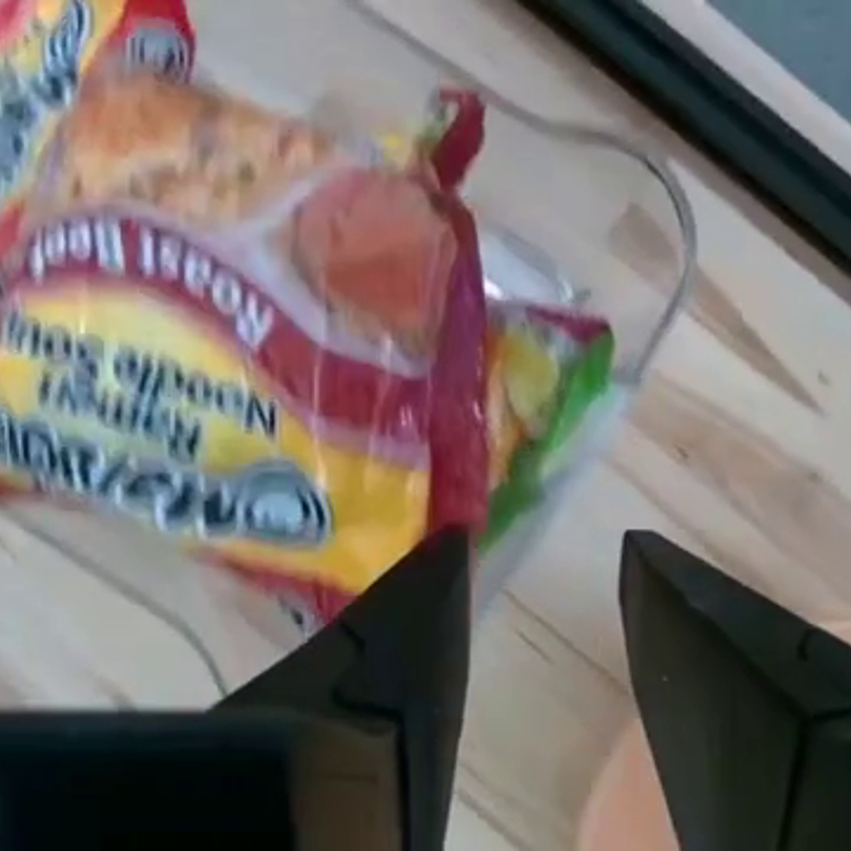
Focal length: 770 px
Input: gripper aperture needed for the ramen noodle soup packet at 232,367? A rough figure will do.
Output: 0.11 m
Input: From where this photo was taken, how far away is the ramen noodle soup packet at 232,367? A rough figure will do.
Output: 0.16 m
